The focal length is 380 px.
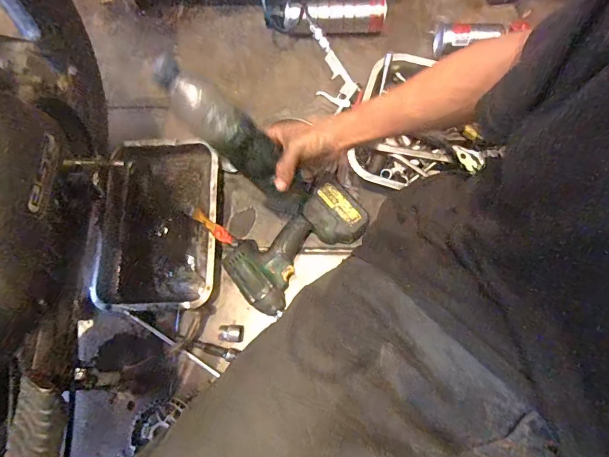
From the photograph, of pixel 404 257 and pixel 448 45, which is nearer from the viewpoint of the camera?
pixel 404 257

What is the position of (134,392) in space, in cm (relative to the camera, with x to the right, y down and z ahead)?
(-28.9, 27.8, 65.0)

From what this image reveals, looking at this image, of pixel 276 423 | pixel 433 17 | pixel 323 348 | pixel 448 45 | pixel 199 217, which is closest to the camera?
pixel 276 423

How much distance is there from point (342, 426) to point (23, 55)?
1.723 feet

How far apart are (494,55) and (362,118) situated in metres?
0.163

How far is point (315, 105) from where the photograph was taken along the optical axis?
800 millimetres

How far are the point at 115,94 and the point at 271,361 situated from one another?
2.474ft

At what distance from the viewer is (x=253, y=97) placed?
809 mm

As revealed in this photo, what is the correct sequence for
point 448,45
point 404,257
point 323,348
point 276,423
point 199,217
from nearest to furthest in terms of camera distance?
point 276,423, point 323,348, point 404,257, point 199,217, point 448,45

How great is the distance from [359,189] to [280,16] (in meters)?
0.413

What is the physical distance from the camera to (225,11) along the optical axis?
2.942 ft

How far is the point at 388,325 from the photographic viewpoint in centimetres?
30.3

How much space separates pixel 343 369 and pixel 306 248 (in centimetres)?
46.2

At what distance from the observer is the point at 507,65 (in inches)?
14.67

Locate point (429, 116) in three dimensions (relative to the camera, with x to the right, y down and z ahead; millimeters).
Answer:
(146, -131, 446)

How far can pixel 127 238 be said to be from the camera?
0.721m

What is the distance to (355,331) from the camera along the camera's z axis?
29.1 centimetres

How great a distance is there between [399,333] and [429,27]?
794 mm

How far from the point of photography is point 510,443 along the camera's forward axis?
0.981ft

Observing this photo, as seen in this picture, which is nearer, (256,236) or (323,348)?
(323,348)

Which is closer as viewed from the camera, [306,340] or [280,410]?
[280,410]

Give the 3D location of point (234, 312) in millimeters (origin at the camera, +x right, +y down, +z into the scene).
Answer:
(-126, 152, 692)

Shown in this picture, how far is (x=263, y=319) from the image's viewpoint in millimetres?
689
